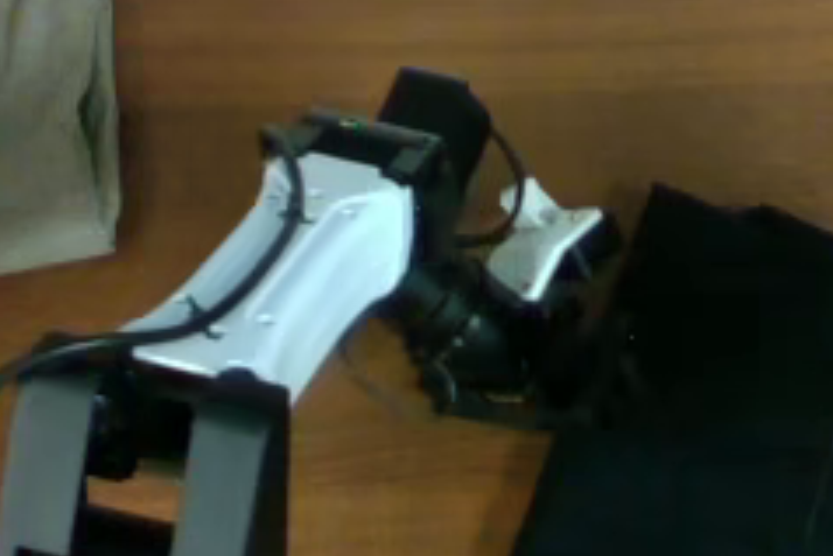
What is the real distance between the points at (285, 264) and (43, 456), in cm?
12.6
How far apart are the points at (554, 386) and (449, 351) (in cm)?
5.8
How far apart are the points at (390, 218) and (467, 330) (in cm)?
14.3
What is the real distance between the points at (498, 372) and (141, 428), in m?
0.290
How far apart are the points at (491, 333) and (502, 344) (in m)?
0.009
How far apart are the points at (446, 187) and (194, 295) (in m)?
0.170
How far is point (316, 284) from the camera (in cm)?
63.1
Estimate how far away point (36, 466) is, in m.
0.554
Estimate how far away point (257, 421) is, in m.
0.543
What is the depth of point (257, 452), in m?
0.542
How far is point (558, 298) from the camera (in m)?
0.849
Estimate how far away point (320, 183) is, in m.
0.687
